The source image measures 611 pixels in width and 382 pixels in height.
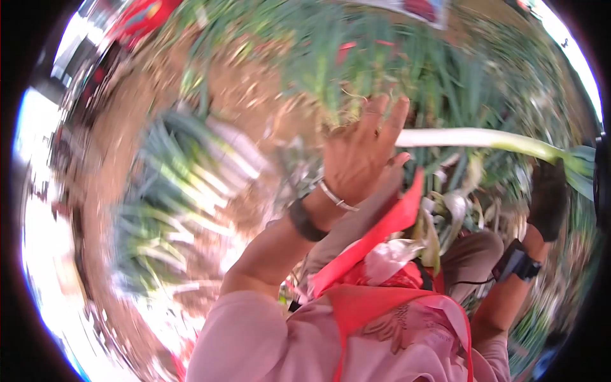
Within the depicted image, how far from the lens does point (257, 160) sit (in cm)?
89.7

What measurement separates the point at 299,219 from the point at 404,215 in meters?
0.227

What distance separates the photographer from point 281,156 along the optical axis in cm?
91.7

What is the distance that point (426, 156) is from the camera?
0.664 meters

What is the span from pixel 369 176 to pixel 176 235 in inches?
41.23

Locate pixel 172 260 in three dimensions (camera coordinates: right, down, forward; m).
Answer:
(-0.758, 0.413, 0.810)

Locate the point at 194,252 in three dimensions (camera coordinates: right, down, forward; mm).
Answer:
(-601, 350, 829)

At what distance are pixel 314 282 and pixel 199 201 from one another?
0.755 m

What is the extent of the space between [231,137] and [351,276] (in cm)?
90.2

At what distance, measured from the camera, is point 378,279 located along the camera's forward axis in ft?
1.059

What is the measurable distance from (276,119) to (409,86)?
65.8 cm

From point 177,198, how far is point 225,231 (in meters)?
0.345

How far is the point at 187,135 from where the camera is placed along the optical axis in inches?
37.79

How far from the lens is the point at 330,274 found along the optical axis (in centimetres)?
36.3

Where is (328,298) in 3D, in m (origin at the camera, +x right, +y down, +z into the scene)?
(0.025, 0.168, 0.253)

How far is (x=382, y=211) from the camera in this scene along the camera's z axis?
39.3 cm

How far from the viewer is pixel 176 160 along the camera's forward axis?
835 mm

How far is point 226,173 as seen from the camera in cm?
89.1
